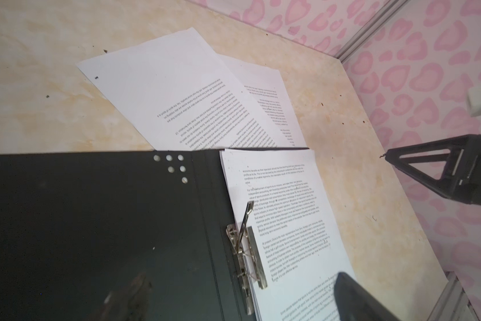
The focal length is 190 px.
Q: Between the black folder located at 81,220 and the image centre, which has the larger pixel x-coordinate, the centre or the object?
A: the centre
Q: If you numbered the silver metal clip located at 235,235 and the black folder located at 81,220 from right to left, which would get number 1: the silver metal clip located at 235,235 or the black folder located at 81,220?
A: the silver metal clip
